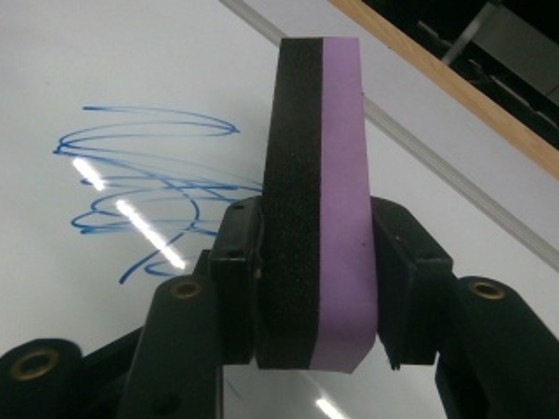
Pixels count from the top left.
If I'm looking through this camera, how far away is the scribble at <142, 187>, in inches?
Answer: Around 6.6in.
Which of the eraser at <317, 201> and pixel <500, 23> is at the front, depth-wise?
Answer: The eraser at <317, 201>.
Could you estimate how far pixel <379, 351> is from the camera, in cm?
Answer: Around 16.6cm.
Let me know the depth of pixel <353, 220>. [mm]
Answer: Around 87mm.
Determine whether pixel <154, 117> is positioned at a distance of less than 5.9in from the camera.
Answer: No.
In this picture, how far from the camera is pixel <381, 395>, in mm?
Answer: Around 156mm.
